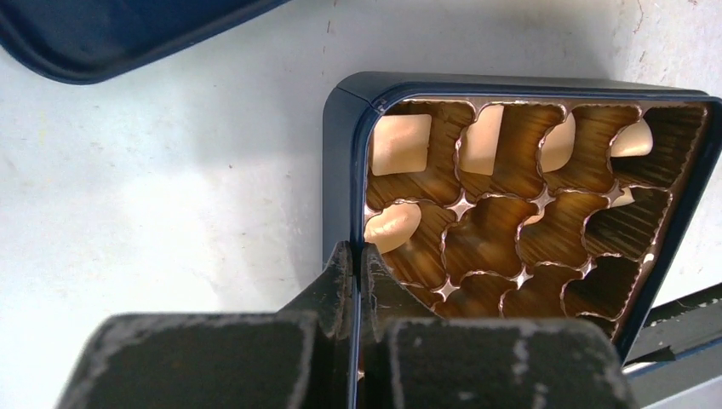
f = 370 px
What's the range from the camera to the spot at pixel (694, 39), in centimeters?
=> 21.7
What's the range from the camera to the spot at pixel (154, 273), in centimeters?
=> 19.0
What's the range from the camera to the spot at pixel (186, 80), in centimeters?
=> 15.9
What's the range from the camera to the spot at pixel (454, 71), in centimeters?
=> 18.8
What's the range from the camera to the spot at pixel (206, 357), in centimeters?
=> 3.2
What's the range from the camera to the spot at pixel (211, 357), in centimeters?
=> 3.2
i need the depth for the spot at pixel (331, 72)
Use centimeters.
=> 17.2
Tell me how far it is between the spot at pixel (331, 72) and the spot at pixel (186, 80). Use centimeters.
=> 6.4
